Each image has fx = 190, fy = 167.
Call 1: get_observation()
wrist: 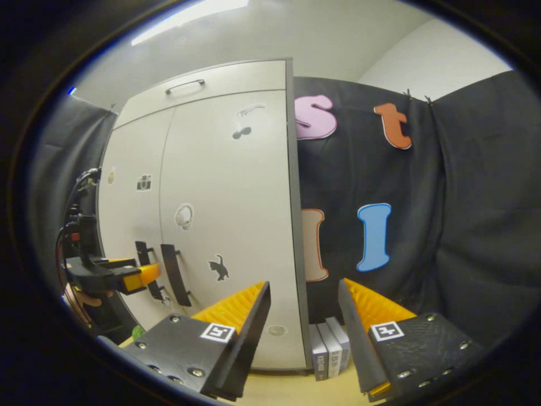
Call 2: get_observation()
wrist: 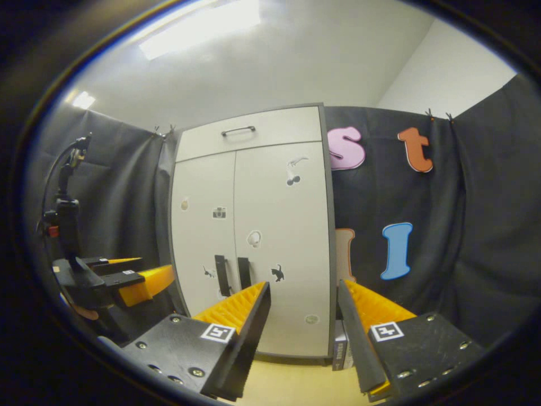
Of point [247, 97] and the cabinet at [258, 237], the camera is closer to the cabinet at [258, 237].
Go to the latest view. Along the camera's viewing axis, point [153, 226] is 31.6 in out.
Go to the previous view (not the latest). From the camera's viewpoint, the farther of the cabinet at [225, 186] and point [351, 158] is point [351, 158].
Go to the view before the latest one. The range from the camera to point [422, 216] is 21.0 in.
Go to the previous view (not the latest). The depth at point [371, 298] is 3.7 in.
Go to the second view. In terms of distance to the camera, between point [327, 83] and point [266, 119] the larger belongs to point [327, 83].
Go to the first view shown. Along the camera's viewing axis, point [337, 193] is 22.3 in out.
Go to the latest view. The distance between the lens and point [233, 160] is 20.0 in.
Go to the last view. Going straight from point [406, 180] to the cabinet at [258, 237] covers 25.7 in.
